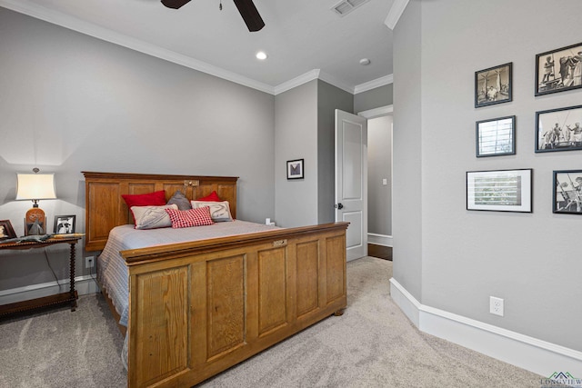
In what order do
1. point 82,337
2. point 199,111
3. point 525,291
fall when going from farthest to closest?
point 199,111, point 82,337, point 525,291

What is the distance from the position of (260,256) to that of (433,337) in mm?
1508

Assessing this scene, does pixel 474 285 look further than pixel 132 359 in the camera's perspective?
Yes

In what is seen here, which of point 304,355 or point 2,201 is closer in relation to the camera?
point 304,355

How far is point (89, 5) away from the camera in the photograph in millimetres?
2527

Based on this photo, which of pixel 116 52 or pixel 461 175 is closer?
pixel 461 175

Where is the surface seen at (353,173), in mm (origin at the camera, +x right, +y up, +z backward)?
(1005, 337, -4137)

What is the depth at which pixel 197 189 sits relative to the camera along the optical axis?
363cm

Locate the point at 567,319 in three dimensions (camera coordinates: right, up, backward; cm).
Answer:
(166, -75, -154)

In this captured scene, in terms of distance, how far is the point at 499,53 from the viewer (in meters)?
1.75

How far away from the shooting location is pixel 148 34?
3006 millimetres

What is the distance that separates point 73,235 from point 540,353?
3844 mm

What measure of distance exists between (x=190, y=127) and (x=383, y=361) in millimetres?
3458

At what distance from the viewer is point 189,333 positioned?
143 cm

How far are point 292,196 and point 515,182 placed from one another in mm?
3030

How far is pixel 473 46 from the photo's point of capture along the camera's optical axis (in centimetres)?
186

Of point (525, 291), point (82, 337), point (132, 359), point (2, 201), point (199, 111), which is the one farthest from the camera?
point (199, 111)

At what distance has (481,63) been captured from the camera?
1.83 m

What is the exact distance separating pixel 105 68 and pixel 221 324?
3144 mm

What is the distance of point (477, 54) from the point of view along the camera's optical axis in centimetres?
184

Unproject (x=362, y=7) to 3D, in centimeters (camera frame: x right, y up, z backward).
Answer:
(71, 184, -254)

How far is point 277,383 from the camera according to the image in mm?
1519

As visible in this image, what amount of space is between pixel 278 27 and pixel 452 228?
2.68 metres
